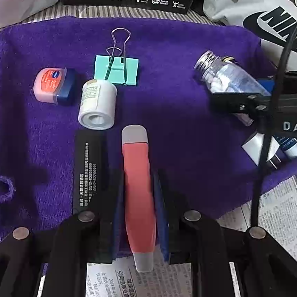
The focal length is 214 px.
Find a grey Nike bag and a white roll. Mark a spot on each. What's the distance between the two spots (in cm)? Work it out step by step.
Grey Nike bag: pixel (273, 11), depth ≈ 26.0 cm
White roll: pixel (97, 105), depth ≈ 15.7 cm
Offset across the image ≈ 29.8 cm
Depth offset = 26.0 − 15.7 = 10.3 cm
Total distance = √(offset across the image² + depth offset²) = √(29.8² + 10.3²) = 31.5 cm
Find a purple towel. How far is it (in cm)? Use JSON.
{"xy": [176, 88], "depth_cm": 22.3}
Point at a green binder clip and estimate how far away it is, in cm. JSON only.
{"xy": [118, 69], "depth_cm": 20.1}
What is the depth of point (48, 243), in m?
0.069
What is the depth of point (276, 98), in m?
0.134
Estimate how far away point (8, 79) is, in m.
0.160
